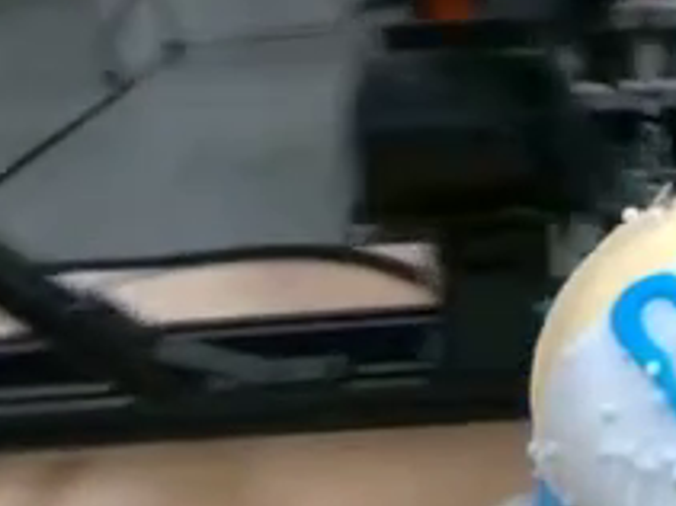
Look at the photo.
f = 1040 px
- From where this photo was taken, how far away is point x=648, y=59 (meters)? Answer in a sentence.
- The camera sees point x=648, y=59 at a depth of 1.896 meters.
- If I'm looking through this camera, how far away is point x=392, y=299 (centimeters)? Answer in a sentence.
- The range from the camera to point x=392, y=299 is 52.2 centimeters.
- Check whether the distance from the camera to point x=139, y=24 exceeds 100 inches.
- Yes.
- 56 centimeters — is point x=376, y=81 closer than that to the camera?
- Yes.
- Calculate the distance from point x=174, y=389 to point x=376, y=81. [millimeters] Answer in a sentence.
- The distance of point x=174, y=389 from point x=376, y=81 is about 157 millimeters.
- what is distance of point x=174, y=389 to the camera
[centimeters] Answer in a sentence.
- From the lens, point x=174, y=389 is about 44.6 centimeters away.
